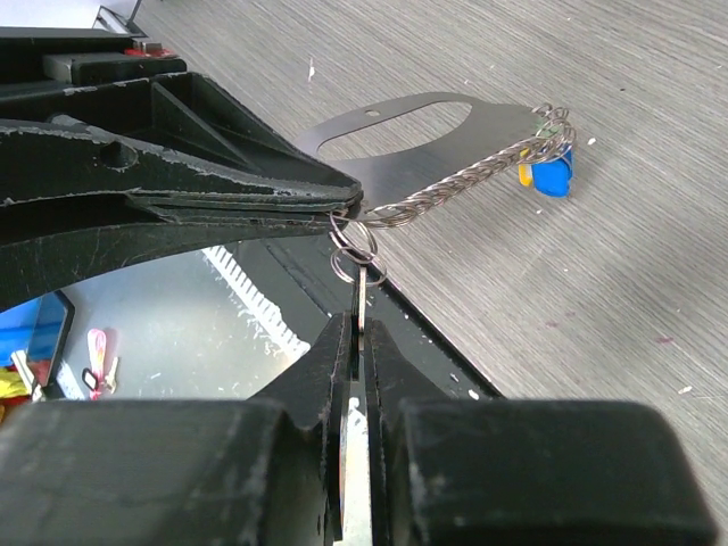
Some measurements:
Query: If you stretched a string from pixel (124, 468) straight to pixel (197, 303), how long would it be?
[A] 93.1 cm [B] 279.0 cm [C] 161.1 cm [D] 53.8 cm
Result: D
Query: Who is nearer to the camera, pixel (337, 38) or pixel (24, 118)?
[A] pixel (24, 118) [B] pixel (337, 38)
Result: A
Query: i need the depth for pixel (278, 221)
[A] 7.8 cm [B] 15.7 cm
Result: B
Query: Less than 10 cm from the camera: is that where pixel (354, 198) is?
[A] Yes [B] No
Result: B
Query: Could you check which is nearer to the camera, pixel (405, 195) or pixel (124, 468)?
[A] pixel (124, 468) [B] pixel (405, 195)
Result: A
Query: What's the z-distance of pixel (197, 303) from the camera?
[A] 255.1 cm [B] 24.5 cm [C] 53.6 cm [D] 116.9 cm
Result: C
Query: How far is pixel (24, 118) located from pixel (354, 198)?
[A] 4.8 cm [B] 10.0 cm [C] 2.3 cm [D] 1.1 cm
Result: B
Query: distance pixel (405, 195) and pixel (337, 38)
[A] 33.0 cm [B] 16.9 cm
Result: A
